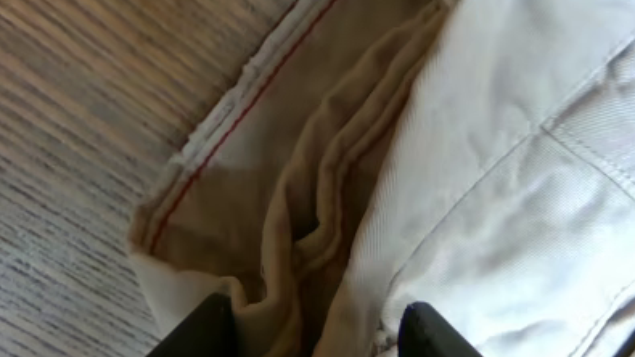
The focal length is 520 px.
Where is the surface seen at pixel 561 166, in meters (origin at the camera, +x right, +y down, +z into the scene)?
(0.062, -0.003, 0.131)

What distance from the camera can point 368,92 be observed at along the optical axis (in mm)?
131

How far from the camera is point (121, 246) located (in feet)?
0.456

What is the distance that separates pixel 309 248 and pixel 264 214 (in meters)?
0.017

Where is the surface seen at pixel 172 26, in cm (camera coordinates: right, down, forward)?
(-3.5, -3.7, 12.5)

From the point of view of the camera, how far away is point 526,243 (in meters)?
0.134

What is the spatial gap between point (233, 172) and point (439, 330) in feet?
0.240

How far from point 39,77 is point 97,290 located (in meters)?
0.057

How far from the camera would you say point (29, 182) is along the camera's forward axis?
0.429 ft

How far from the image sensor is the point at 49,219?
13.4 cm

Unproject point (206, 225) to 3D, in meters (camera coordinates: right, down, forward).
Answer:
(-0.029, 0.012, 0.139)

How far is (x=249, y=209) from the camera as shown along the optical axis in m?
0.139

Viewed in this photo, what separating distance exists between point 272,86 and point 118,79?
38mm

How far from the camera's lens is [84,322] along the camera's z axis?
0.144m

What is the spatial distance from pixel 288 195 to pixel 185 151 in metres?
0.029

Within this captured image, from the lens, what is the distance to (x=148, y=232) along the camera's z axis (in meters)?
0.139

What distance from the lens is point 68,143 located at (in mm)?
129

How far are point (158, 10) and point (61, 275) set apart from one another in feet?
0.240
